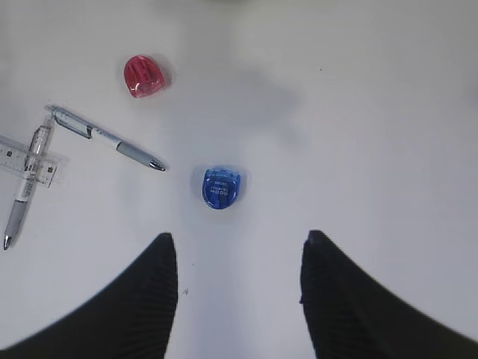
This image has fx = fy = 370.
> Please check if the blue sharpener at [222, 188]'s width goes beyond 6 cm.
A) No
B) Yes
A
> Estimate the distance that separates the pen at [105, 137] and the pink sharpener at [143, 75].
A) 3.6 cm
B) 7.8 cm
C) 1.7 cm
B
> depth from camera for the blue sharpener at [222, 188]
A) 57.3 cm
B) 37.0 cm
B
